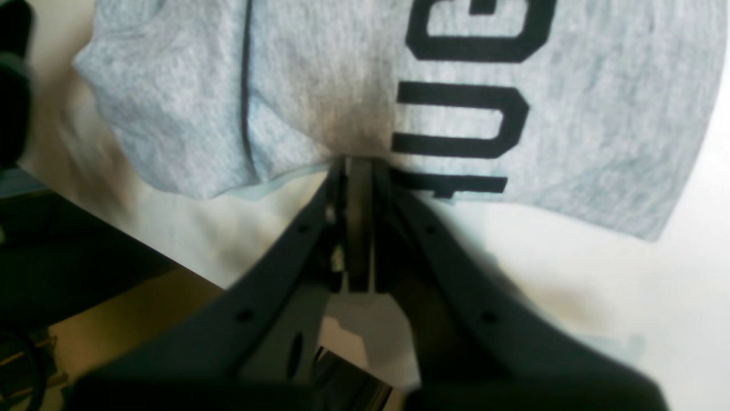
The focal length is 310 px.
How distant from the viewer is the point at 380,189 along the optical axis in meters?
0.099

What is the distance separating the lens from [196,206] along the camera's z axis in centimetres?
20.3

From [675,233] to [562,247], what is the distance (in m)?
0.033

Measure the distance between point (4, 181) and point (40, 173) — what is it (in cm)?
56.3

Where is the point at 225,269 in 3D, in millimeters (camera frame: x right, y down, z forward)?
(-92, 41, 204)

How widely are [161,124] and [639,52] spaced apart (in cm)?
16.2

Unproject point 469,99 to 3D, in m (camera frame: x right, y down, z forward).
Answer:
(0.031, -0.032, 0.094)

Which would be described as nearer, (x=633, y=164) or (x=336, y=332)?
(x=633, y=164)

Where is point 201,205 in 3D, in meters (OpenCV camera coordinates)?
(-0.107, 0.000, 0.201)

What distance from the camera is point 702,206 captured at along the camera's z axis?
9.8 cm

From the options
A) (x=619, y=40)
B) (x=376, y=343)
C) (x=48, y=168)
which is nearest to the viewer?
(x=619, y=40)

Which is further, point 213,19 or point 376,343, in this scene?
point 376,343

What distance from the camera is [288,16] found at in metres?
0.107

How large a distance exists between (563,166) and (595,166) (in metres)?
0.010

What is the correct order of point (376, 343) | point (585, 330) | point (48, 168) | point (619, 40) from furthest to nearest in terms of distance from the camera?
point (48, 168), point (376, 343), point (585, 330), point (619, 40)

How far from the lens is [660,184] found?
10.0 cm

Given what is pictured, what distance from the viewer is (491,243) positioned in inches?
5.11

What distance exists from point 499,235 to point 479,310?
0.076 m

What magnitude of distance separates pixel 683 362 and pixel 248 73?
0.192 m

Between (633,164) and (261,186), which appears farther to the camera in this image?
(261,186)

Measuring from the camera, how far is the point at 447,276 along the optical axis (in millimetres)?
68

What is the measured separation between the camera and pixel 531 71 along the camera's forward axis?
0.089 m

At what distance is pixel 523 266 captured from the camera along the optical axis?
0.415 ft
